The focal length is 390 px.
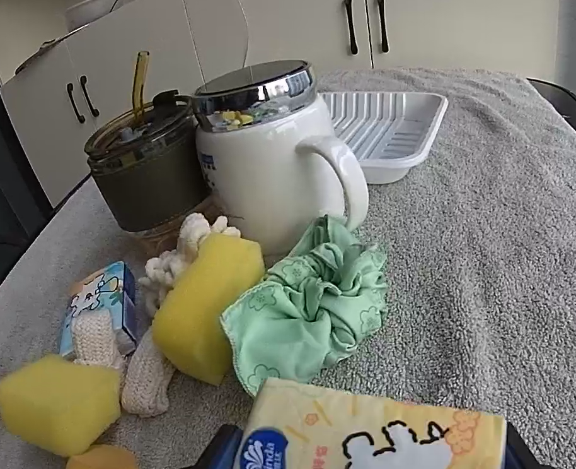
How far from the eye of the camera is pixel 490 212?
0.258m

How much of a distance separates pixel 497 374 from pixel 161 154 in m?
0.234

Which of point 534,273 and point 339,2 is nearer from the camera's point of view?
point 534,273

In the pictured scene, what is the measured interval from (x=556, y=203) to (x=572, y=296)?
0.105 m

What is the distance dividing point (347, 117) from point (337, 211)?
0.246m

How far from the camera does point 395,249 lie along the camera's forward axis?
24.6 centimetres

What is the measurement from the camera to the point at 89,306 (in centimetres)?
23.9

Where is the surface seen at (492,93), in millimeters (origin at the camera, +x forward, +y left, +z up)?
(489, -282, 226)

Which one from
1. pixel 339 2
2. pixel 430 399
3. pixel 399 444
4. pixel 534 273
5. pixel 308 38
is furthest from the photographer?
pixel 308 38

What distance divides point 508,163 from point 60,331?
1.350ft

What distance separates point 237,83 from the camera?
21.4 centimetres

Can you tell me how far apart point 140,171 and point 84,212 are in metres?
0.270

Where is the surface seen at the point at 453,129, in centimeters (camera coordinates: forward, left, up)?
(39.0, -17.4, 12.4)

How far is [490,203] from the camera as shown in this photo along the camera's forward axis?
0.880ft

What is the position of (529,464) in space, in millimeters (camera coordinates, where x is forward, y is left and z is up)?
(68, -59, -55)

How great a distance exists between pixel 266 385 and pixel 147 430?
11.6 centimetres

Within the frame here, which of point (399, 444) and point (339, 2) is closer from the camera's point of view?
point (399, 444)

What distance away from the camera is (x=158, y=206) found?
0.256 metres

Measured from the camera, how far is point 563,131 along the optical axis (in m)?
0.358

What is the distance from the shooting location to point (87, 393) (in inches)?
6.08

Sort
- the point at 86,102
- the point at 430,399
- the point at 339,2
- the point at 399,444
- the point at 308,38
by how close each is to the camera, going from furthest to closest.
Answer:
the point at 86,102, the point at 308,38, the point at 339,2, the point at 430,399, the point at 399,444

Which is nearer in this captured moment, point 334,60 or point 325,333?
point 325,333

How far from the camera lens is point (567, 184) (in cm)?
27.4
